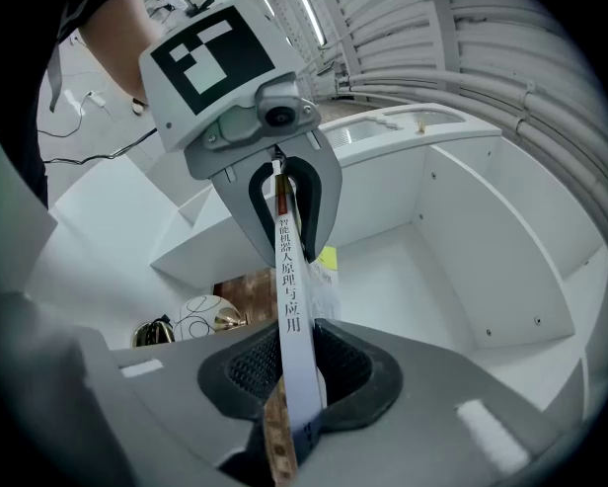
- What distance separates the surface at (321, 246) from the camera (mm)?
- 131 mm
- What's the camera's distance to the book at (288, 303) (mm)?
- 94 mm
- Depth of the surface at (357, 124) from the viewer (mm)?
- 357 mm
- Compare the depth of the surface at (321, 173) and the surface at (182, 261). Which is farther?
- the surface at (182, 261)
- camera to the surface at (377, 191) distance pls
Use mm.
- 298 mm
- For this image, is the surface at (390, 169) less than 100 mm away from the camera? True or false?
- false
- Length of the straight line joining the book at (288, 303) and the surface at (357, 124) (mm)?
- 498 mm
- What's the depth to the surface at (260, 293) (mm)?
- 526 mm
